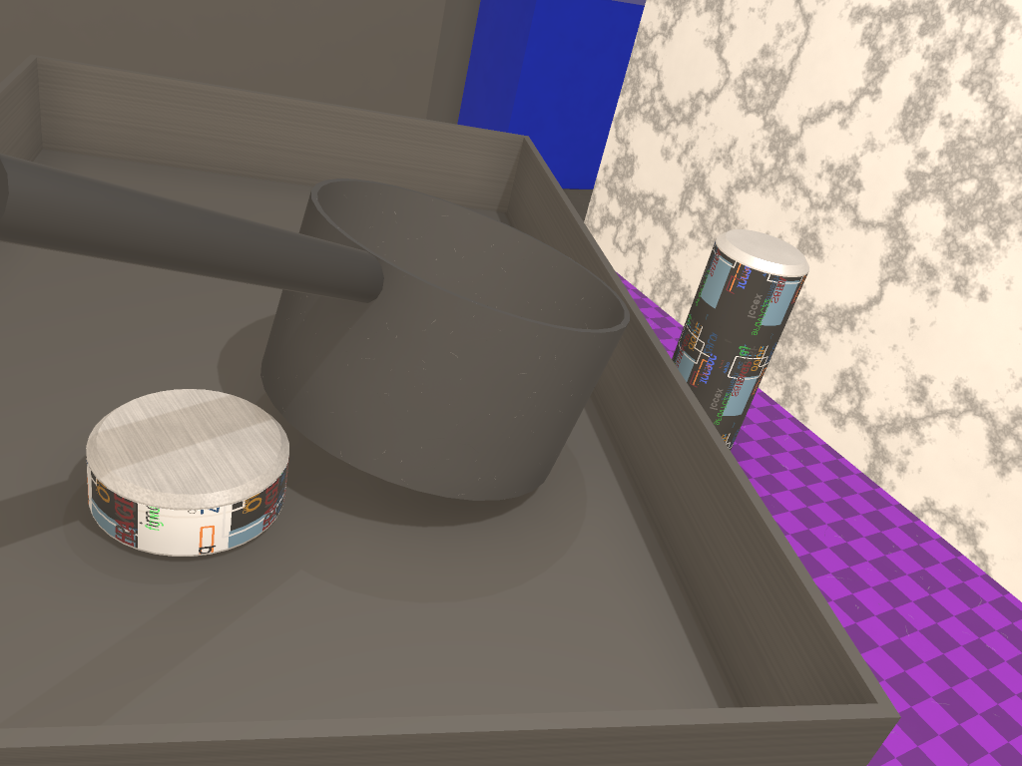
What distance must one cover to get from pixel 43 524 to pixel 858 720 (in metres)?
0.329

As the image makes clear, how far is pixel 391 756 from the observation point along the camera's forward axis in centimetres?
24.7

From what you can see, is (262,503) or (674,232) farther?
(674,232)

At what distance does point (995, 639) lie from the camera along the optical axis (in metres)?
0.449

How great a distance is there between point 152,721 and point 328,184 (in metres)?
0.259

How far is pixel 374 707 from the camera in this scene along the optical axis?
13.03 inches

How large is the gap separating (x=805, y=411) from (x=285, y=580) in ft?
1.966

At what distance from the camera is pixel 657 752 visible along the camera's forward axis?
272mm

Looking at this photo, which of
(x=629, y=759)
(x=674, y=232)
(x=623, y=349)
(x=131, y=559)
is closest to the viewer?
(x=629, y=759)

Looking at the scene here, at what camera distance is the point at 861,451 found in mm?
785

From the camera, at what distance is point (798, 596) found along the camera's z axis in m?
0.337

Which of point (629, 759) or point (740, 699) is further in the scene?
point (740, 699)

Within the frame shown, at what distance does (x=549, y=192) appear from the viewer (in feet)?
2.246

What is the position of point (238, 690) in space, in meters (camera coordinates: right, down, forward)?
(-0.102, 0.115, 0.324)

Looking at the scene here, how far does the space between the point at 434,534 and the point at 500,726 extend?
0.174 m

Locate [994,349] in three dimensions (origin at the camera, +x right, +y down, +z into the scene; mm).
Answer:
(375, -26, 673)

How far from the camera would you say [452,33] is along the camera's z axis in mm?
2701
